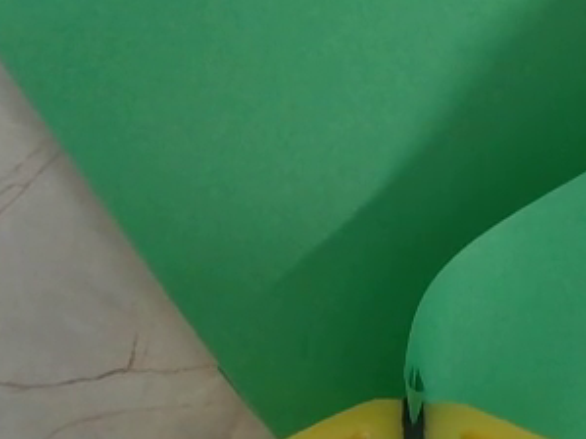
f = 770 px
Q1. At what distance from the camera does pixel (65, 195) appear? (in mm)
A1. 93 millimetres.

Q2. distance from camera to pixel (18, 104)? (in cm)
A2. 9.1 centimetres.

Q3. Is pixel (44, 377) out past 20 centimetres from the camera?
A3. No.

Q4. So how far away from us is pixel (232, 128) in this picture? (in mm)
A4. 94 millimetres.

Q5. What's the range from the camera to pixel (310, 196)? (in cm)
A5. 9.7 centimetres.

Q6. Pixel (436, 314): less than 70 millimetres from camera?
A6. No.

